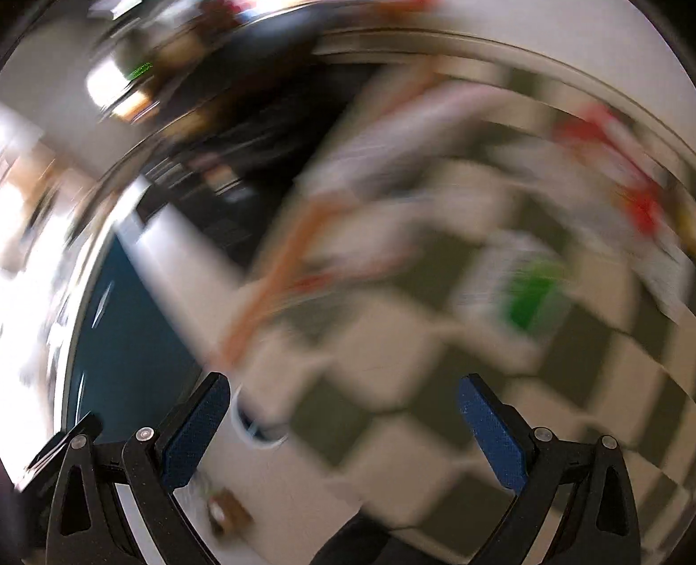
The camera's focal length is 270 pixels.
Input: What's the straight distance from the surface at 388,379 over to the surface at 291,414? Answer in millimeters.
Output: 94
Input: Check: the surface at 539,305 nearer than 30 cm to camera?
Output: Yes
